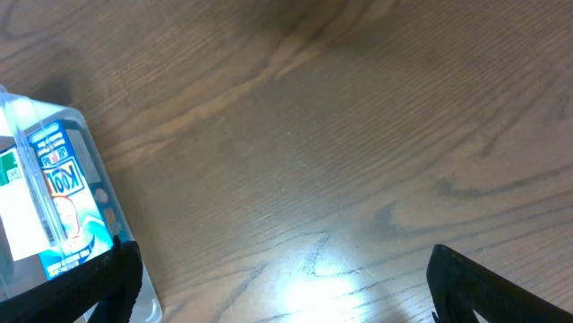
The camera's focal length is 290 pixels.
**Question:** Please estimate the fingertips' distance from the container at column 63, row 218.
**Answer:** 14.2 inches

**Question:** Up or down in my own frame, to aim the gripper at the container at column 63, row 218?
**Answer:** down

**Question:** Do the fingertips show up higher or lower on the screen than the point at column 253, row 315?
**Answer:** higher

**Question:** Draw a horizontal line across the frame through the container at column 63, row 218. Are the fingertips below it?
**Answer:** yes

